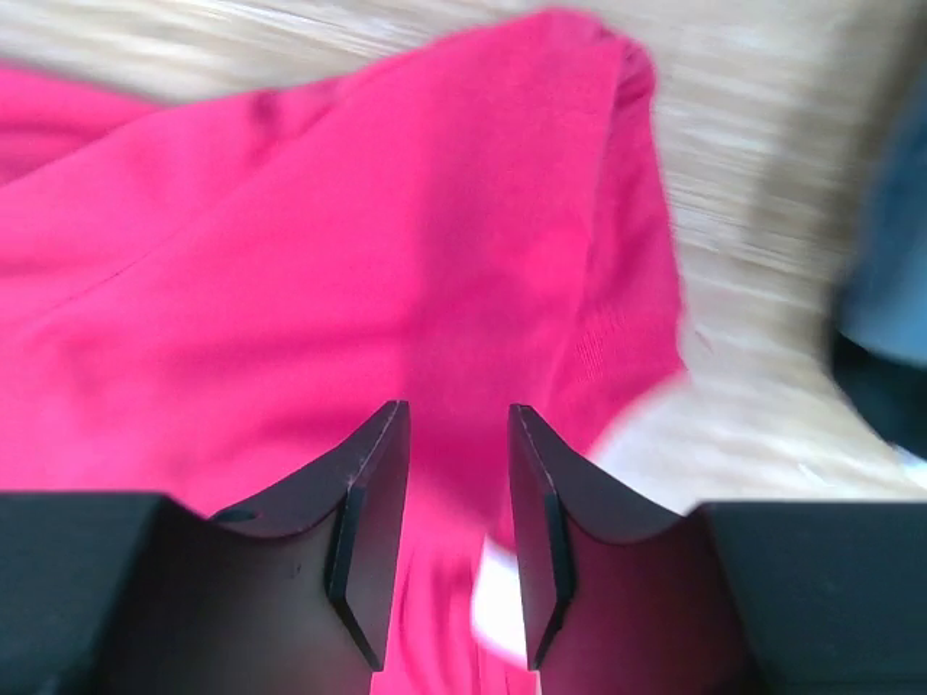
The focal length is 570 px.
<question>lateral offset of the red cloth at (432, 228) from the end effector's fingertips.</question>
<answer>left by 0.8 cm</answer>
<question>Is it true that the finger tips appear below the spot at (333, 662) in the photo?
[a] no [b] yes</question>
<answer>[a]</answer>
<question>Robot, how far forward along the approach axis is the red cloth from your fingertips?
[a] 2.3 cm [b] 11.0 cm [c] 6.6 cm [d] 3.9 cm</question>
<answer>[c]</answer>
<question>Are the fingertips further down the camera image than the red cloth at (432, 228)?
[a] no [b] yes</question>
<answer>[b]</answer>
